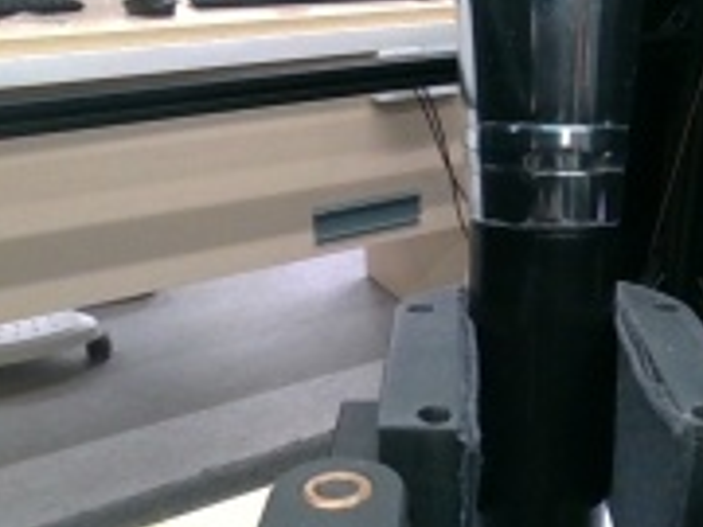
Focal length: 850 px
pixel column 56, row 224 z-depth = 1.34 m.
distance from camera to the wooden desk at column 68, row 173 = 1.32 m.
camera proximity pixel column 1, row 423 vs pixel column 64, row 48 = Pixel column 64, row 48.
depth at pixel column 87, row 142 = 1.32 m.
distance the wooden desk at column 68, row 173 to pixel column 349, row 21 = 0.48 m.
